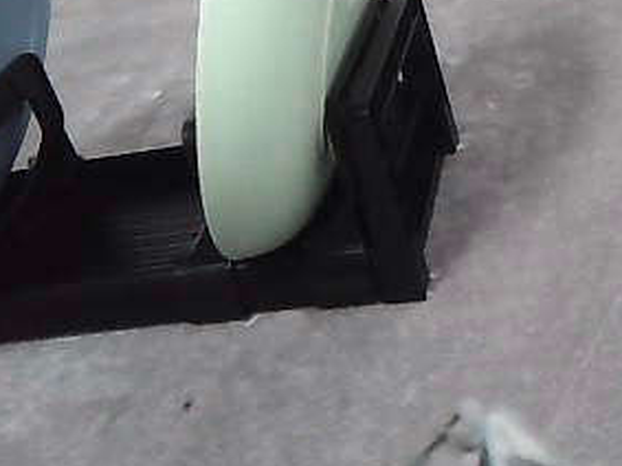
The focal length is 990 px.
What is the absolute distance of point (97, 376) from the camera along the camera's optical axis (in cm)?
37.9

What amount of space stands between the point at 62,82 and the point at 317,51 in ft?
1.27

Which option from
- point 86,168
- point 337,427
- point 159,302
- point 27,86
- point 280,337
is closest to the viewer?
point 337,427

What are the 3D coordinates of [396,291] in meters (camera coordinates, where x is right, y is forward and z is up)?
(0.030, 0.357, -0.021)

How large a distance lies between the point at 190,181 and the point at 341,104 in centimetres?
16.5

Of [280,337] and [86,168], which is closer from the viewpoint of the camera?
[280,337]

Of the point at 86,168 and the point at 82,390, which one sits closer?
the point at 82,390

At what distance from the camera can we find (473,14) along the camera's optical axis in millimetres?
563

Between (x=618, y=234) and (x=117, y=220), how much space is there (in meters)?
0.23

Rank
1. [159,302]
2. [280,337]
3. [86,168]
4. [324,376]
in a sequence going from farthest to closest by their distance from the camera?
[86,168] → [159,302] → [280,337] → [324,376]

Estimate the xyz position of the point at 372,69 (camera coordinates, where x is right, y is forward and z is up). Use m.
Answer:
(0.021, 0.337, 0.056)

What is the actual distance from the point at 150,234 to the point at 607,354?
0.726 feet

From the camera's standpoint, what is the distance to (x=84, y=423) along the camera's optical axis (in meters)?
0.36

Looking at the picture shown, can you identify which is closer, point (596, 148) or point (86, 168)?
point (596, 148)

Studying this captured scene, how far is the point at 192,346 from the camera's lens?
14.84 inches

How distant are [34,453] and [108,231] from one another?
5.19 inches

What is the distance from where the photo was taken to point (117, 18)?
2.410ft

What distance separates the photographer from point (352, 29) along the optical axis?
35.7 cm

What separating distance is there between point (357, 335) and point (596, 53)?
21.6cm

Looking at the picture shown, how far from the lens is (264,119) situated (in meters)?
0.29

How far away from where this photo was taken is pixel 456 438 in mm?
117

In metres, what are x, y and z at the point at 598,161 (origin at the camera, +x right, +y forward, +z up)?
(0.117, 0.394, 0.030)

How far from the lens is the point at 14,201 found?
0.46m
